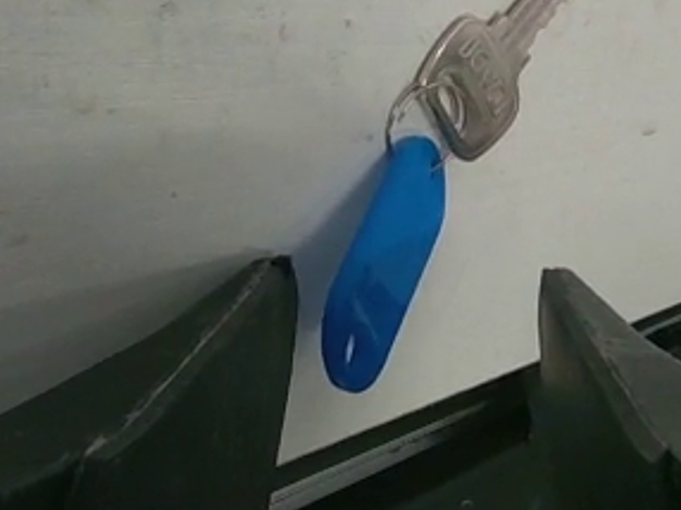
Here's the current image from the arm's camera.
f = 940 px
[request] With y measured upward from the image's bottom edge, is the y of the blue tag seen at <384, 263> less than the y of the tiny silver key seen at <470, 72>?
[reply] yes
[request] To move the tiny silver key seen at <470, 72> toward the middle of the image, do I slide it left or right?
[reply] left
